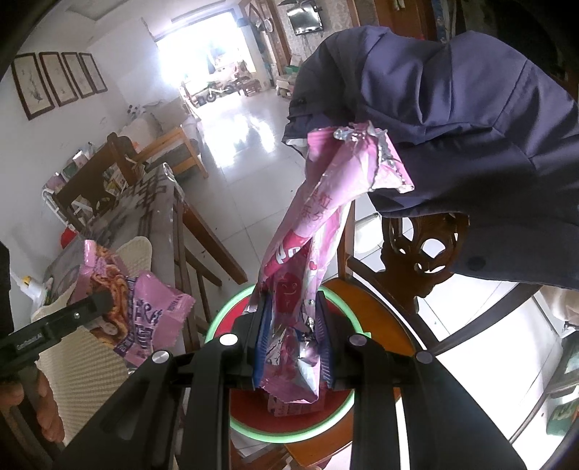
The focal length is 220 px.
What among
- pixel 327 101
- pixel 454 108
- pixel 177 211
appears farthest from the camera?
pixel 177 211

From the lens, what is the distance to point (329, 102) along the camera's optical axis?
27.6 cm

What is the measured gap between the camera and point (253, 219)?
1455 mm

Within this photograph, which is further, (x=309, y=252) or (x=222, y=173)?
(x=222, y=173)

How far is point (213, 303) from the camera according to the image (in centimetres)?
112.4

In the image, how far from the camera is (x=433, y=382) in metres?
0.05

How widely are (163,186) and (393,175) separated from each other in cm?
61.0

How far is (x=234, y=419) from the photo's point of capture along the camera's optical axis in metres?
0.22

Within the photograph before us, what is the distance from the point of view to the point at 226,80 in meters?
3.96

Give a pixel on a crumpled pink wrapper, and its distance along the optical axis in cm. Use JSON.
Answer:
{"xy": [318, 224], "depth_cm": 8.5}

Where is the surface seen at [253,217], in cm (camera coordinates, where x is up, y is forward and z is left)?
(17.5, 146.8, 24.4)

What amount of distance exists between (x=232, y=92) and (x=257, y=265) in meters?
4.80

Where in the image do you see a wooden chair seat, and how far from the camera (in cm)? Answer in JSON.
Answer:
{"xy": [369, 311], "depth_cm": 52.6}

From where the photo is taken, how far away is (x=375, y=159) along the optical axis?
0.07 m

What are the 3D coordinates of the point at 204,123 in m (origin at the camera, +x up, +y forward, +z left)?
(2.137, 3.346, 1.522)

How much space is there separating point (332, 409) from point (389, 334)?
0.32 metres

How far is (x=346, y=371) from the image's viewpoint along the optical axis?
2.53 inches

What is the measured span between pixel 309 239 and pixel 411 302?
1.323 feet

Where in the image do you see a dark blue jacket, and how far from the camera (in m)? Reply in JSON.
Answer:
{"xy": [452, 119], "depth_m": 0.135}

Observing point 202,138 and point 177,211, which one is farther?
point 202,138
